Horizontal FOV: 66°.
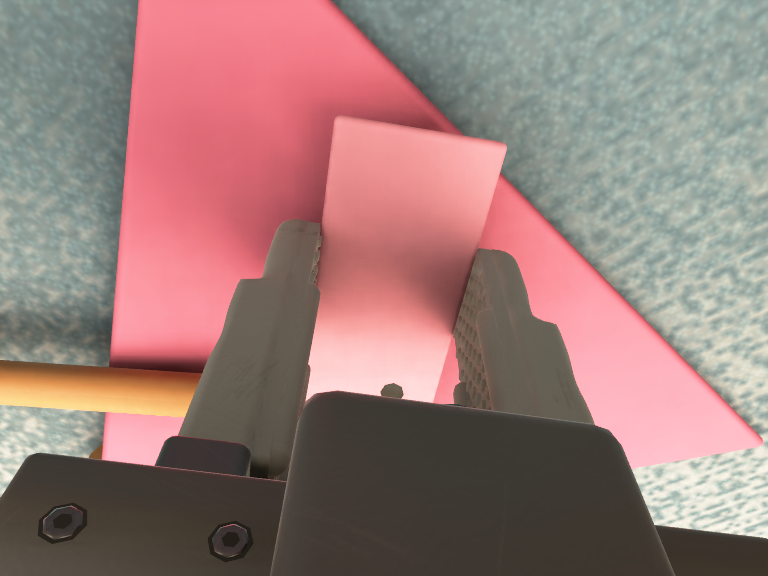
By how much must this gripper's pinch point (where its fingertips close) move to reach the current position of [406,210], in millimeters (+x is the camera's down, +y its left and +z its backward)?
(-17, -4, 14)

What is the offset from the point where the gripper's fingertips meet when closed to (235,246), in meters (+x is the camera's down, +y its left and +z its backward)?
(-0.009, 0.043, -0.008)

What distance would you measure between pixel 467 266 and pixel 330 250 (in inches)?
1.39

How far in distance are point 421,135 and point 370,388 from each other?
78 mm

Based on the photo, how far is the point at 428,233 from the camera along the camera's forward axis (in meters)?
0.15

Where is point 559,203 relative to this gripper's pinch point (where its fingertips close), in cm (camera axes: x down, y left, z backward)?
(-2.2, -4.8, -1.1)

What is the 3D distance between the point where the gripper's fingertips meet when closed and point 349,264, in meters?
0.01

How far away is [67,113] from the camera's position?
0.516ft

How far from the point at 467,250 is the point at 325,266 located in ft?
0.12

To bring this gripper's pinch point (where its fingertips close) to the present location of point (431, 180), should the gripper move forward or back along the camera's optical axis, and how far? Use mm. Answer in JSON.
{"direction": "back", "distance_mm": 19}

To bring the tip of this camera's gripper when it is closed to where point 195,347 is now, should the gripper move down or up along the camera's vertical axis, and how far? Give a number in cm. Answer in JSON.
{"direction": "down", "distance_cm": 2.1}

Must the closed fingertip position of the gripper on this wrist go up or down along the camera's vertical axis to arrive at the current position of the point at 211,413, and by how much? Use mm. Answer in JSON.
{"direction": "down", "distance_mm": 22}

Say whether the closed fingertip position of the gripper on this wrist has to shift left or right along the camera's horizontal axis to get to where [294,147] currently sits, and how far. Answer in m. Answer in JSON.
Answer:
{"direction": "left", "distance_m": 0.025}

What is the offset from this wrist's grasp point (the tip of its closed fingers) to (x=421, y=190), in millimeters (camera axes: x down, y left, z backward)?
(-21, -7, 17)

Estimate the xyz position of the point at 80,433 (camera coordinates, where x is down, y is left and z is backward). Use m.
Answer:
(0.055, 0.116, -0.226)

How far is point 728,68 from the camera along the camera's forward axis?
0.15 m

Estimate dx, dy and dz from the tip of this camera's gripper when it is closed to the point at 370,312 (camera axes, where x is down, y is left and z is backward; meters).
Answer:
(0.009, 0.006, -0.002)

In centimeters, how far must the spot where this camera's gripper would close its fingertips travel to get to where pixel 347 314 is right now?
1.5

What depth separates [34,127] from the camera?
0.16 metres

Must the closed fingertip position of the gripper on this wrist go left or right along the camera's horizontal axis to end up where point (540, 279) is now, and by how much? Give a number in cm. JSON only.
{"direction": "right", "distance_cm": 4.4}
